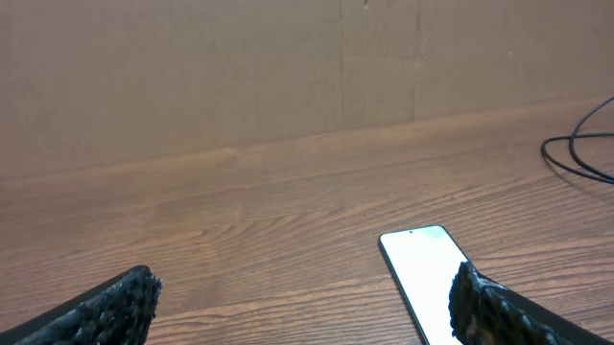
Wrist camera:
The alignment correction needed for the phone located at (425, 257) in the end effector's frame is 12.1 cm to the right and 14.5 cm down.
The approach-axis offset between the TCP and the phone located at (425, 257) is 17.7 cm.
